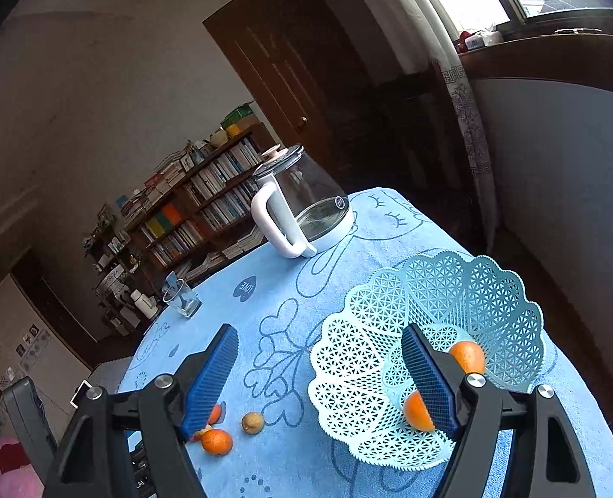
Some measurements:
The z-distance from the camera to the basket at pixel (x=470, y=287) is 22.9cm.
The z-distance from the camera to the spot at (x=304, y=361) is 30.9cm.
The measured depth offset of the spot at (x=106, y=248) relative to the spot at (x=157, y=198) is 54.4cm.
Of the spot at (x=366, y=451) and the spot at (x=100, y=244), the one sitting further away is the spot at (x=100, y=244).
